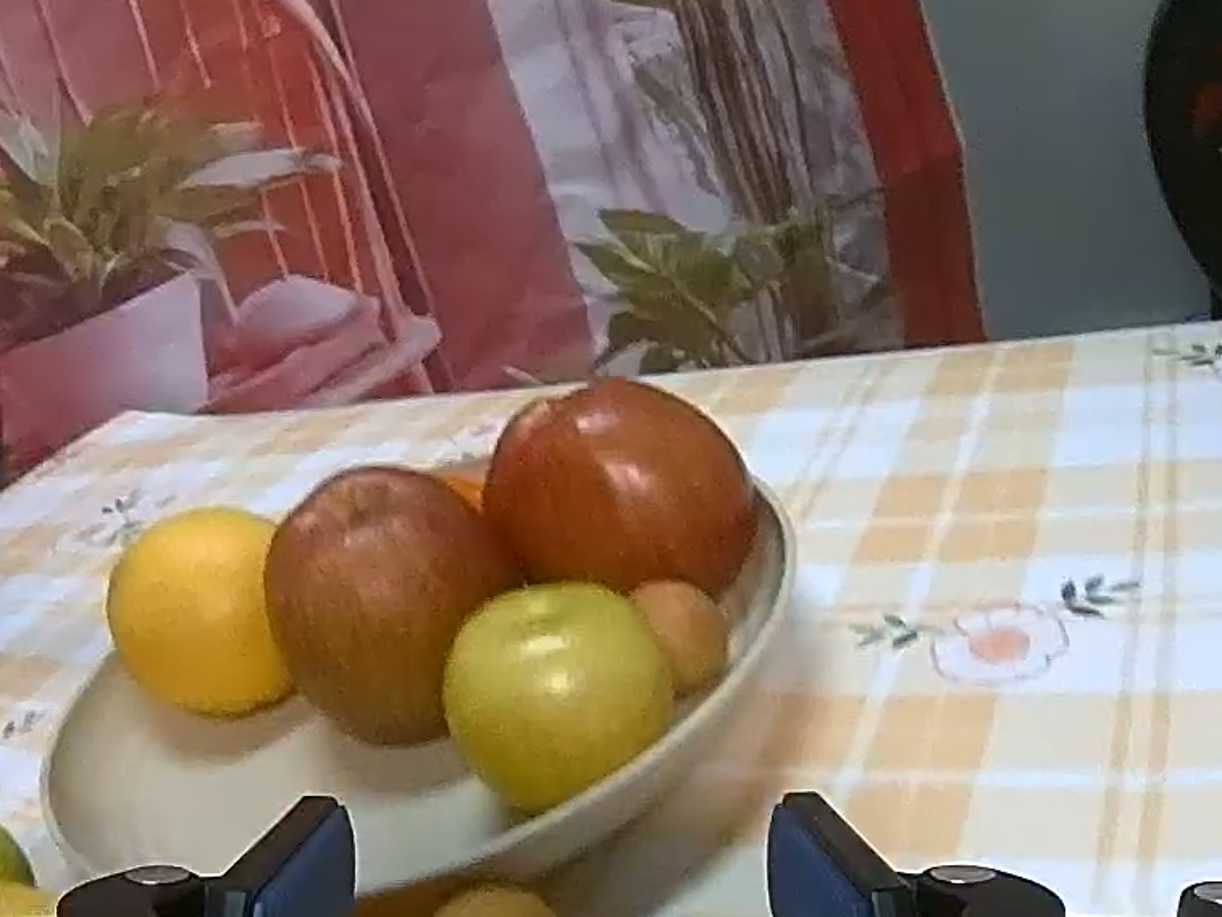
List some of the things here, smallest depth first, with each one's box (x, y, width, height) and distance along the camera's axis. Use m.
- green fruit: [444, 583, 231, 232]; 0.227 m
- yellow fruit: [630, 581, 100, 116]; 0.255 m
- reddish-brown fruit: [263, 467, 255, 279]; 0.263 m
- reddish-brown fruit: [483, 379, 274, 217]; 0.278 m
- white bowl: [44, 489, 750, 407]; 0.304 m
- yellow fruit: [107, 507, 184, 210]; 0.304 m

